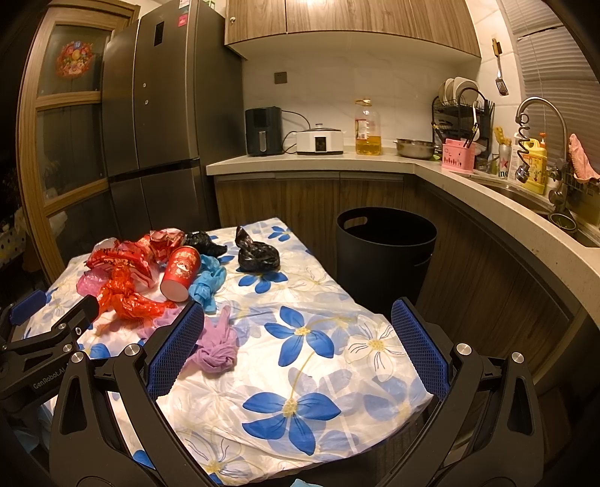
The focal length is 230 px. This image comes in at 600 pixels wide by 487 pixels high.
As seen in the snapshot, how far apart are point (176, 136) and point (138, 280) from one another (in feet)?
2.535

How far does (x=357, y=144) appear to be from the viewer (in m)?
1.218

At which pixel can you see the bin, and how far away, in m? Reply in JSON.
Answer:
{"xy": [386, 255], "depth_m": 0.374}

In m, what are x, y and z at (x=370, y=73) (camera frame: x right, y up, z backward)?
(0.481, 1.085, -1.162)

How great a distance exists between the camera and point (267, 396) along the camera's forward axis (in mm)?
218

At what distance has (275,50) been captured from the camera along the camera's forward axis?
43.75 inches

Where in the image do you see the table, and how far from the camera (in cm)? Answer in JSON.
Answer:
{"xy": [319, 378], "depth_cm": 23.5}

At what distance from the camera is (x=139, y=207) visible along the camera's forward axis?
1.050 meters

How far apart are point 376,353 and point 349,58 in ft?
5.319

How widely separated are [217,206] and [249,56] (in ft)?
3.576

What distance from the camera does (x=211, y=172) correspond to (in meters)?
1.029

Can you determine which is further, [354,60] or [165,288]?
[354,60]

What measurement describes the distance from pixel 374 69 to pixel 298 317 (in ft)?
5.124

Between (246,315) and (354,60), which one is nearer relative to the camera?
(246,315)

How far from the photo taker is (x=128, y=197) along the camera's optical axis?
103.9 cm

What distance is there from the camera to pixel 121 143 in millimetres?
899

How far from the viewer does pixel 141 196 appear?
3.340ft

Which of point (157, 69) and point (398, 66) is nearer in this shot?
point (157, 69)

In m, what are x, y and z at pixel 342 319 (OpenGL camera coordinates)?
(0.067, -0.121, -0.320)
